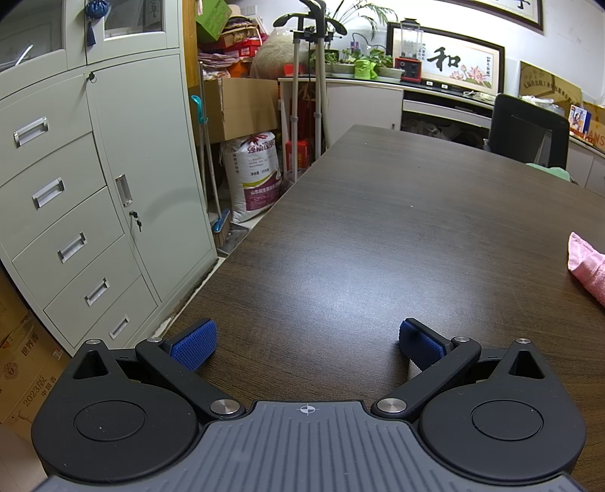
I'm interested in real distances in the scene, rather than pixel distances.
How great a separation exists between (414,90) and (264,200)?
1039 millimetres

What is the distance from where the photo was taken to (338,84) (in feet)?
4.323

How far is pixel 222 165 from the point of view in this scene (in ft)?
5.044

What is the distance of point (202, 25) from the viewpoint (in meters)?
1.206

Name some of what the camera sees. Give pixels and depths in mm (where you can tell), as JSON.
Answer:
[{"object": "pink towel", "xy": [588, 265]}, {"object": "dark wooden table", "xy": [378, 227], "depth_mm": 240}, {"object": "black chair", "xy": [529, 129], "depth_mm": 938}]

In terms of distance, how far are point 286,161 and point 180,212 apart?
2.689ft

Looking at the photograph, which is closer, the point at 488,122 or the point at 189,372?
the point at 189,372

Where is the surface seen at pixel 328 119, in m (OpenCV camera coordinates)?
(0.107, -0.765, 1.452)

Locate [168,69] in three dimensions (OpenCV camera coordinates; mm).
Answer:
(-488, -641, 727)

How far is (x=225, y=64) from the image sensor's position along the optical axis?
150.2 centimetres

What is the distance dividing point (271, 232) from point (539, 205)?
37.1cm

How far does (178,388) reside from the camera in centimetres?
6.6

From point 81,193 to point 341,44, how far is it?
1758mm

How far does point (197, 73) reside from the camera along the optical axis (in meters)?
1.315

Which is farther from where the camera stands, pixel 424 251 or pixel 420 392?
pixel 424 251

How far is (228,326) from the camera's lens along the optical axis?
158mm

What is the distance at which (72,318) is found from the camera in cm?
60.8

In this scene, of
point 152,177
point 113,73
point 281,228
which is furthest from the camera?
point 152,177
